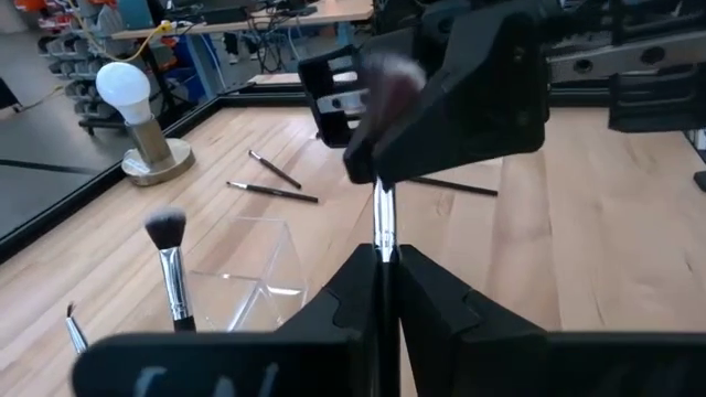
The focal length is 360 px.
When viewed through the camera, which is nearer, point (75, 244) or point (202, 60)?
point (75, 244)

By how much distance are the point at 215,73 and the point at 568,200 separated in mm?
3011

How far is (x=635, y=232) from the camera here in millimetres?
309

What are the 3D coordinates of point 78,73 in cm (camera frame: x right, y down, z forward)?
(-222.4, -103.2, 283.8)

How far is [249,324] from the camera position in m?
0.290

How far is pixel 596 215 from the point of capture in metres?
0.331

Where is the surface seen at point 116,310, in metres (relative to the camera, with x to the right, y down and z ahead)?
(-0.219, 0.099, 0.324)

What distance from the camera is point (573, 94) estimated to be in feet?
1.632

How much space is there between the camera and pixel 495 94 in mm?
133

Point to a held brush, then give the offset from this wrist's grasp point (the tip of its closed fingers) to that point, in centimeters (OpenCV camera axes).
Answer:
(384, 221), offset (-0.1, -1.3, -0.1)

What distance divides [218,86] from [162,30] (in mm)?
845

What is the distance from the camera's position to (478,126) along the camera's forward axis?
5.29 inches

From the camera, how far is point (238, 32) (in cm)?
191.0

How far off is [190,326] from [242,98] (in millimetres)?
551

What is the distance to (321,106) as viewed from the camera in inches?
8.15

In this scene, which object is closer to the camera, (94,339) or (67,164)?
(94,339)

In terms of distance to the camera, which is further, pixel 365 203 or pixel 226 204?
pixel 226 204

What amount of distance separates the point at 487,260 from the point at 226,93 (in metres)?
0.618
